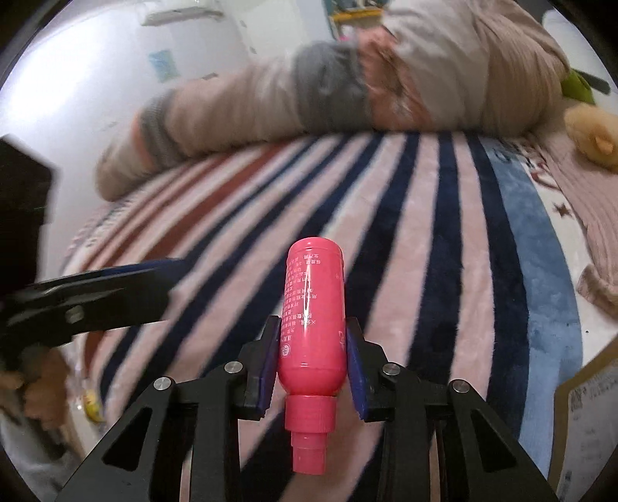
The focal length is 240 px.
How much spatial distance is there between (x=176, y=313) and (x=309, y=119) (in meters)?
0.452

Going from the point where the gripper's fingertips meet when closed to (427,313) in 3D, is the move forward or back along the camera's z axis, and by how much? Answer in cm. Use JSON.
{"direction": "forward", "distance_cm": 2.8}

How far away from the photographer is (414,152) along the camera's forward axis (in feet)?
1.132

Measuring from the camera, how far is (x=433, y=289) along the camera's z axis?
0.169 metres

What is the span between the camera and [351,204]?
0.895ft

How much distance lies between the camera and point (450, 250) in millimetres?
190

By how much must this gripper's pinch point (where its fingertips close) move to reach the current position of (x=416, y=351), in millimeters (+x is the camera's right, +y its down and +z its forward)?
(72, 23, 11)

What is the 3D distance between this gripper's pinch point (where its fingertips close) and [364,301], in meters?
0.066

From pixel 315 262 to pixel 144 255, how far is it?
33.4 centimetres

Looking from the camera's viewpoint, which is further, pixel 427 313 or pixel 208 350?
pixel 208 350

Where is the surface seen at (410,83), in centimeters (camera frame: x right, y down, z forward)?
(18.5, -32.8, 31.0)

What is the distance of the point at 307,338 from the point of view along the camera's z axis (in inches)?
3.92

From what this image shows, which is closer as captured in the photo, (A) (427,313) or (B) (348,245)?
(A) (427,313)

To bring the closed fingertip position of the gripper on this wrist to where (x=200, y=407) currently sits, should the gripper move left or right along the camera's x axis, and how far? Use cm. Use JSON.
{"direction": "left", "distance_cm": 3.4}

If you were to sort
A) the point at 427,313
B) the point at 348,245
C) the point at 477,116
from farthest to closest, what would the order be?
1. the point at 477,116
2. the point at 348,245
3. the point at 427,313

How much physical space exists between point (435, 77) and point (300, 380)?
0.467m

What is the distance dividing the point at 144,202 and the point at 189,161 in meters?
0.223

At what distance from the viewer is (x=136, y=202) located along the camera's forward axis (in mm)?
560

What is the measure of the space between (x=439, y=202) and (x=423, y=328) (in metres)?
0.162

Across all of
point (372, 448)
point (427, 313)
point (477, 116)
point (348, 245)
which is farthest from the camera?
point (477, 116)

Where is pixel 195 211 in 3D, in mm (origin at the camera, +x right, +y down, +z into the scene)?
(-196, -91, 372)

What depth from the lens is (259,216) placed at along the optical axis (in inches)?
11.89

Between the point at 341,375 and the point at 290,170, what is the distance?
1.205 feet

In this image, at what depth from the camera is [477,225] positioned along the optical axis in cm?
20.1

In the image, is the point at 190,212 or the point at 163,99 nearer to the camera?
the point at 190,212

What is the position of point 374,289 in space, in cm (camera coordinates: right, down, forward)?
(5.2, 2.1, 18.4)

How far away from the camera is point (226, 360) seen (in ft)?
0.556
